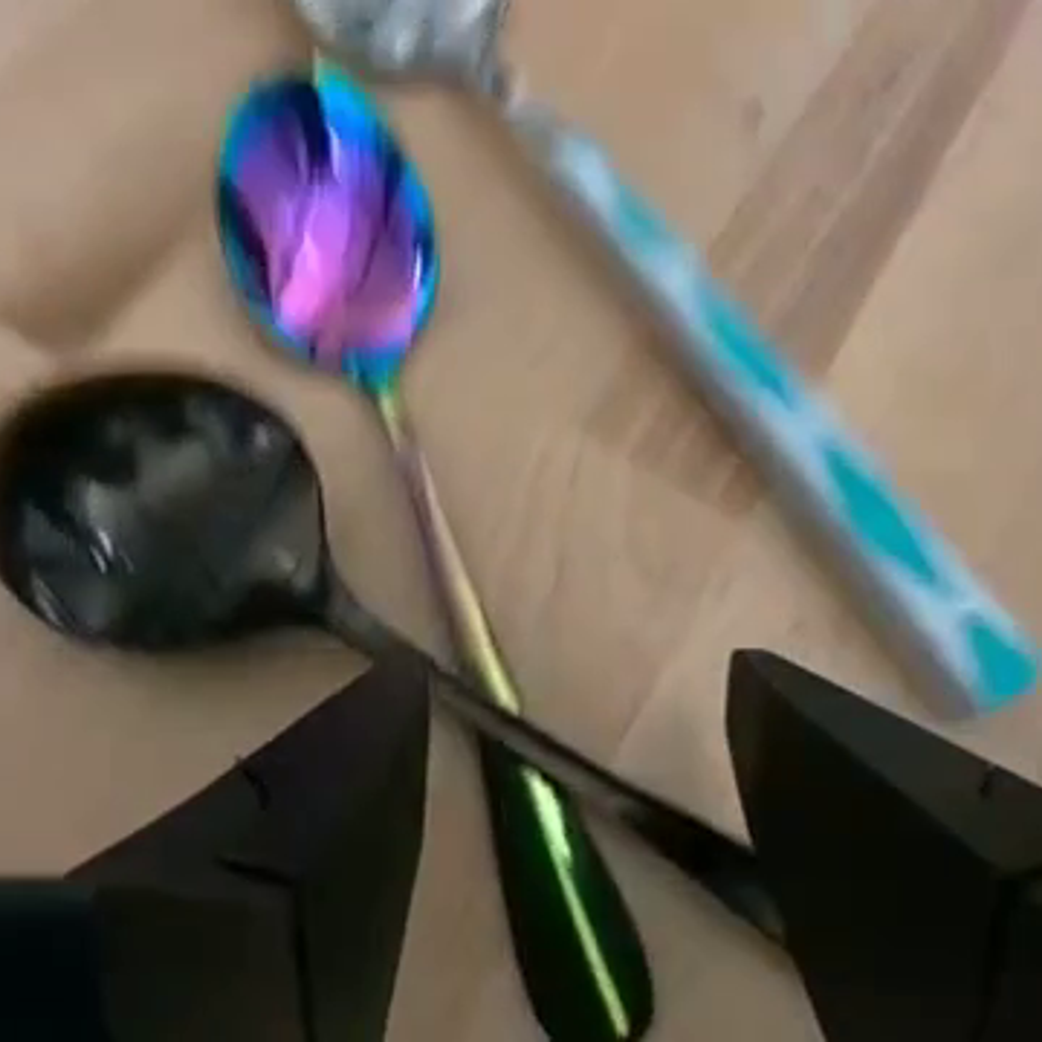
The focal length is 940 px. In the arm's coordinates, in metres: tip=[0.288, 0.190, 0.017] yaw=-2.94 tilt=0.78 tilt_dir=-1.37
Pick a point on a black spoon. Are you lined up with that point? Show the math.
Black spoon: pixel (146, 522)
Spot straight below the gripper: (566, 714)
Offset right in the image ≈ -0.053 m
Offset up in the image ≈ 0.020 m
Image right, in the arm's axes = (cos(yaw), sin(yaw)) = (cos(-2.94), sin(-2.94)) = (-0.980, -0.200)
Image up, in the arm's axes = (-sin(yaw), cos(yaw)) = (0.200, -0.980)
Move = offset right × image right + offset up × image up = -0.053 × (-0.980, -0.200) + 0.020 × (0.200, -0.980) = (0.056, -0.009) m
Goal = tip + move = (0.288, 0.190) + (0.056, -0.009) = (0.344, 0.181) m
Distance to move = √(0.056² + (-0.009)²) = 0.057 m
Lined up (within 0.02 m)? 0.057 ≥ 0.02, so no
